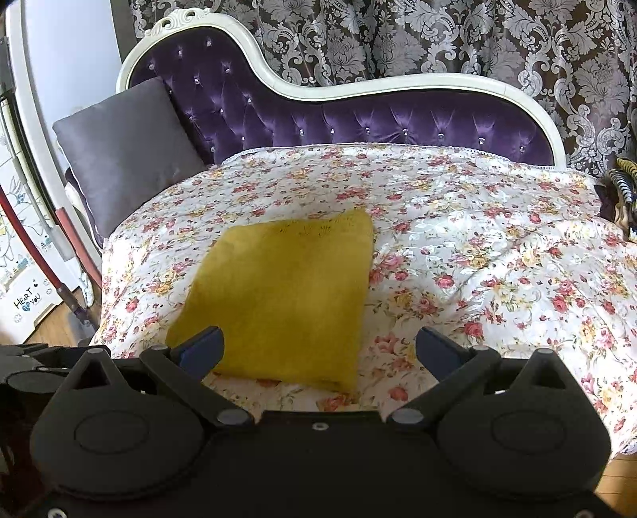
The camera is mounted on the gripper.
lens-to-point at (x=192, y=177) distance (cm) = 70
distance from the point at (x=327, y=21) to the point at (x=439, y=244) (cm) = 63
the point at (x=105, y=363) depth value (cm) = 7
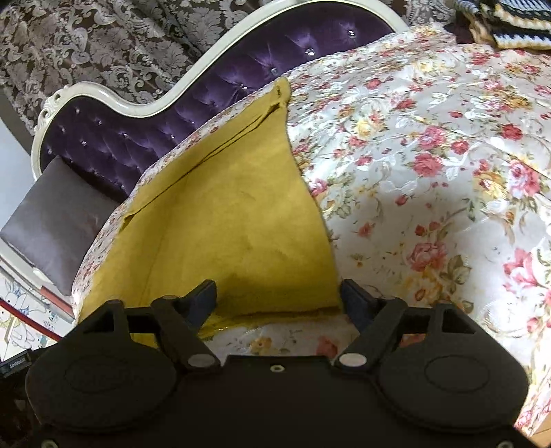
lens-to-point at (x=338, y=133) distance (cm) = 22
distance from the point at (x=276, y=374) to the point at (x=482, y=143) (cm) = 20
the point at (x=276, y=374) depth value (cm) = 5
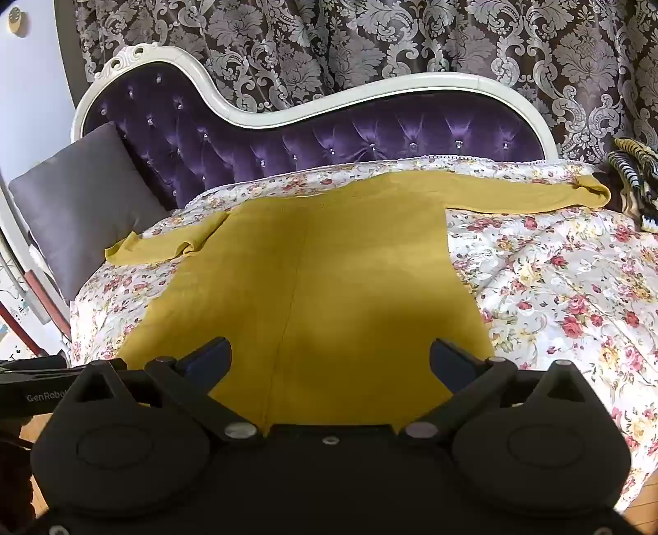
lens-to-point at (x=161, y=223) distance (cm) = 65
distance from the point at (x=312, y=511) to the point at (x=400, y=150) (cm) = 64
the point at (x=149, y=232) depth value (cm) = 64
